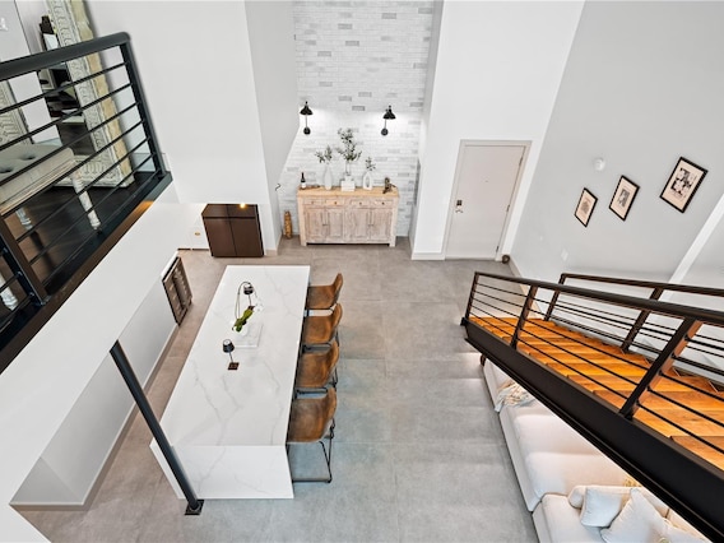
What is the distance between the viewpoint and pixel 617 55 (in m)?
3.97

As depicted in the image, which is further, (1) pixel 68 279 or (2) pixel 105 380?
(2) pixel 105 380

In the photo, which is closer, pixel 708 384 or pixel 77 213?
pixel 77 213

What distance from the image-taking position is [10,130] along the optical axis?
258 centimetres

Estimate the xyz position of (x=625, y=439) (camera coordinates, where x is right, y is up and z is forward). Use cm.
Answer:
(134, -86, 198)

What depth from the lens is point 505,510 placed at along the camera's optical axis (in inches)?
136

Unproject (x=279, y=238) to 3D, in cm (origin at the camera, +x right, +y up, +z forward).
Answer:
(-150, 59, 692)

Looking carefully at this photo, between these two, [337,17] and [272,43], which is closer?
[272,43]

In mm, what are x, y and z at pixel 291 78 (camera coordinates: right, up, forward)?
(-897, 2431, 4819)

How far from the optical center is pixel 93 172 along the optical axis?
261 centimetres

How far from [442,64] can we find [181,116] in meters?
3.55

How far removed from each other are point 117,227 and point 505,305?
16.7 feet

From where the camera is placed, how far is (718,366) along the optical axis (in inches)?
119

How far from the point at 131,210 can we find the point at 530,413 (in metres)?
3.77

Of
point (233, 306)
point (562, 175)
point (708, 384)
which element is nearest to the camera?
point (708, 384)

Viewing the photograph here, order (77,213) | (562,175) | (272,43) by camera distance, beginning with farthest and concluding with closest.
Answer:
1. (562,175)
2. (272,43)
3. (77,213)

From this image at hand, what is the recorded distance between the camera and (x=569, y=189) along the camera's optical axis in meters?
4.84

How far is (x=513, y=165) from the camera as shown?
574cm

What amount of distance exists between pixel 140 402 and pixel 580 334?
14.4ft

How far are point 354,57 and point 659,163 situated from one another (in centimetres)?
409

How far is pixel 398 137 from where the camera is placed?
621cm

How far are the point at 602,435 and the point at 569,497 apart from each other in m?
1.37

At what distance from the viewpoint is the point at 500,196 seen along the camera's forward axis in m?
6.05
